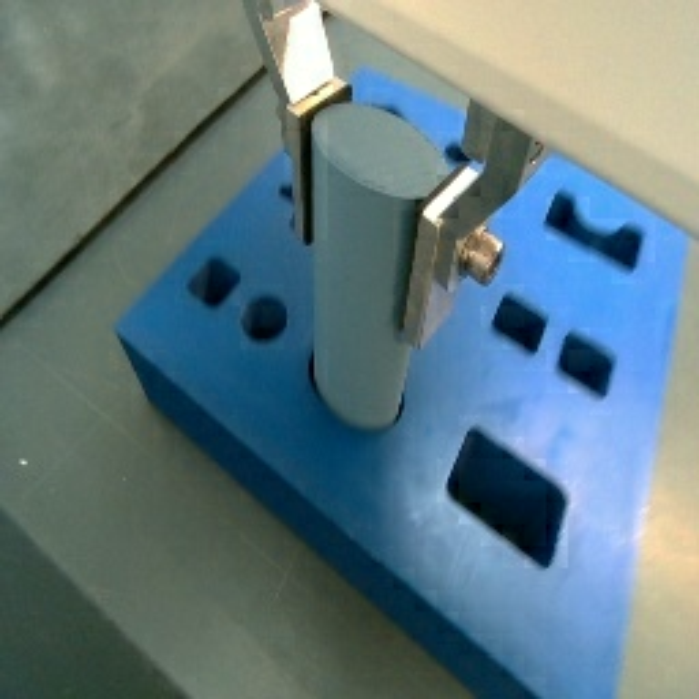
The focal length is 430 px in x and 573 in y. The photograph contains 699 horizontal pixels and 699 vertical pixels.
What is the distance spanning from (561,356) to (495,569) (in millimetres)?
100

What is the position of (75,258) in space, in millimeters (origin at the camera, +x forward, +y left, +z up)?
(292, 184, 49)

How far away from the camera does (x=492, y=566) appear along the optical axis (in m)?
0.16

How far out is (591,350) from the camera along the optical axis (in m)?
0.21

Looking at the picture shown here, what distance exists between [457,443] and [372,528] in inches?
1.78

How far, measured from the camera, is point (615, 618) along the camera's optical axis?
149 millimetres

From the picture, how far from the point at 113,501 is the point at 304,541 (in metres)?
0.10

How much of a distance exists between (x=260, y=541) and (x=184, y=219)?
0.626ft

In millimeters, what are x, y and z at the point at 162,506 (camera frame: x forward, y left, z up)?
(214, 90, -58)

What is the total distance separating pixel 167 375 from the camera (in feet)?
0.62

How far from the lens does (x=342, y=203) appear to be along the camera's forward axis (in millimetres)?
119

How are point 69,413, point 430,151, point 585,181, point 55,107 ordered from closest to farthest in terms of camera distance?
point 430,151 < point 69,413 < point 585,181 < point 55,107

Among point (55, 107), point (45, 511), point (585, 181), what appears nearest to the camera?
point (45, 511)

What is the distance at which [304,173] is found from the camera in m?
0.13

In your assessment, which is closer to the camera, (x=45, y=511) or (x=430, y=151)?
(x=430, y=151)

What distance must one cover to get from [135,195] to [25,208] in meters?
0.07

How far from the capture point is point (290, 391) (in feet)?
0.61

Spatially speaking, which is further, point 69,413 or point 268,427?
point 69,413

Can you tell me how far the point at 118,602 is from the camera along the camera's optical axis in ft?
0.64

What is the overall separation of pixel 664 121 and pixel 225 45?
0.39 m

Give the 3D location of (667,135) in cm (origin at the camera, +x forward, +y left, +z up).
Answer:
(5.9, -4.6, 2.3)

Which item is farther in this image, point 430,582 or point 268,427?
point 268,427

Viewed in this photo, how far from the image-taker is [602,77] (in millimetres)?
62
